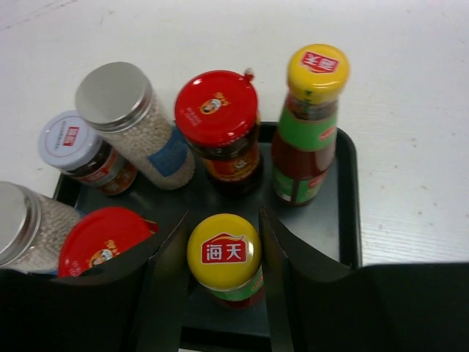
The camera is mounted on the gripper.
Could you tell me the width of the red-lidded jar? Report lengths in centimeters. 6.0 centimeters.
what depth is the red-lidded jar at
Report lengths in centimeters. 21.1 centimeters.
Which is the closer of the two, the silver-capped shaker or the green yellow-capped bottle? The green yellow-capped bottle.
